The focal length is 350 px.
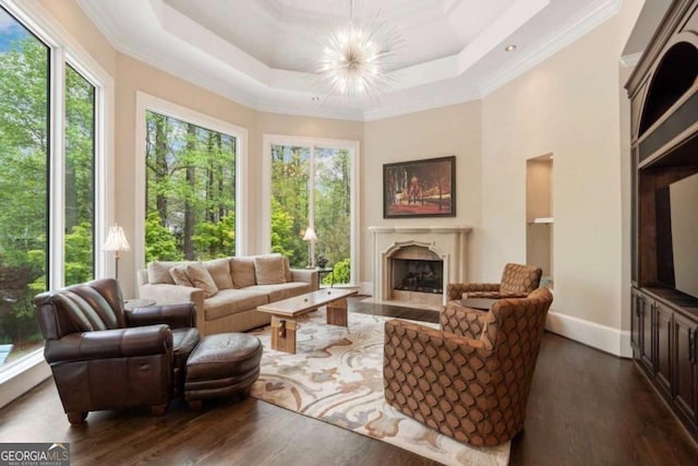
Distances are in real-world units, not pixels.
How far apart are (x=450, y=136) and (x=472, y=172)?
0.78 meters

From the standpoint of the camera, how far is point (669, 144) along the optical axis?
8.34 feet

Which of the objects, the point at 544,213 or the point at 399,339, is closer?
the point at 399,339

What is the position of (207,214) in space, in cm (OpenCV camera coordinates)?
(-235, -31, 581)

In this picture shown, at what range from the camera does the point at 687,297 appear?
107 inches

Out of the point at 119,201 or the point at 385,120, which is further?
the point at 385,120

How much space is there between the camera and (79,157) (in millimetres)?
3814

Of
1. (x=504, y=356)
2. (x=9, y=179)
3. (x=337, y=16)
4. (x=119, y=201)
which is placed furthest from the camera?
(x=337, y=16)

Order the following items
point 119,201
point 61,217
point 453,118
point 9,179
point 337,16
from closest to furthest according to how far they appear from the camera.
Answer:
point 9,179
point 61,217
point 119,201
point 337,16
point 453,118

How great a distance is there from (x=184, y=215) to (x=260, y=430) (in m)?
4.01

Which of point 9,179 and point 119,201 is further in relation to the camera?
point 119,201

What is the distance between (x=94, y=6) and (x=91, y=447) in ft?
13.7

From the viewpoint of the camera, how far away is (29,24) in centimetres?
297

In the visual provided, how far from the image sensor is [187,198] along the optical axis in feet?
18.0

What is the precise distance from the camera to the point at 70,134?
3652 mm

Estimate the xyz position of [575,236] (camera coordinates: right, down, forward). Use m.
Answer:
(2.75, 0.04, 4.24)

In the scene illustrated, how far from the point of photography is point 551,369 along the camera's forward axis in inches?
133

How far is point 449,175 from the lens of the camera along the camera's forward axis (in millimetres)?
6316

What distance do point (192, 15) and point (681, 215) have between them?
5.78m

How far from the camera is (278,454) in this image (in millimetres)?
2082

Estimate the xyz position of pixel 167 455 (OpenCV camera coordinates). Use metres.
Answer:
(-1.07, 1.31, 2.06)

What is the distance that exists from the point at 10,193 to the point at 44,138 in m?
0.68

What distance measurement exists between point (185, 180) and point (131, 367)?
370 centimetres
